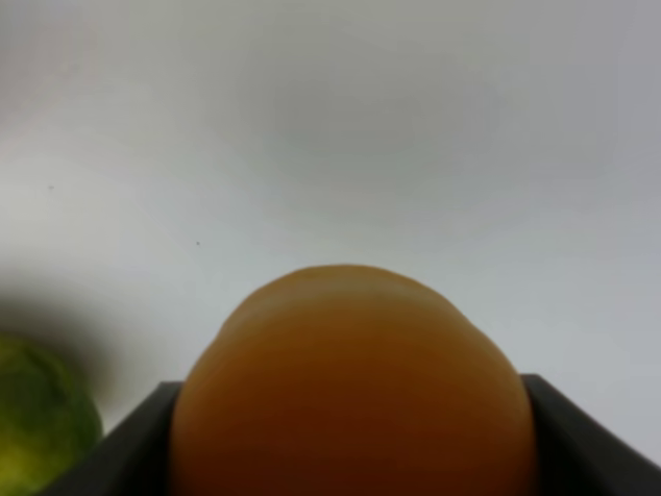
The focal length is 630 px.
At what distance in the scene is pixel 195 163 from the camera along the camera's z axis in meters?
0.185

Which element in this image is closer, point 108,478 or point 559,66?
point 108,478

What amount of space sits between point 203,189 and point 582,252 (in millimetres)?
120

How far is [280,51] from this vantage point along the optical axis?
0.570 ft

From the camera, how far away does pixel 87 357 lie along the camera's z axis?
211 mm

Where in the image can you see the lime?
[38,421]

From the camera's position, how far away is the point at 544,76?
0.588 feet

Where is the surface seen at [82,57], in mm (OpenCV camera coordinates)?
(-67, -52, 173)

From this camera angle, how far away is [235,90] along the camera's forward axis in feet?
0.582

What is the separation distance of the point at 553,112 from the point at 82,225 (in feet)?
0.471

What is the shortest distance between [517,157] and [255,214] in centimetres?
8.0

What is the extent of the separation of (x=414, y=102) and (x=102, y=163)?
0.302ft

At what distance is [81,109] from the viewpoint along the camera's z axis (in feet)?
0.585

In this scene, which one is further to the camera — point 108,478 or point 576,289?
point 576,289

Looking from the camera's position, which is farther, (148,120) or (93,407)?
(148,120)

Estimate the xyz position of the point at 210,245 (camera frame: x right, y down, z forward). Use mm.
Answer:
(-38, -1, 196)

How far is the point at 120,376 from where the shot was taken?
215mm

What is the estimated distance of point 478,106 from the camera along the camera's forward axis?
182 mm
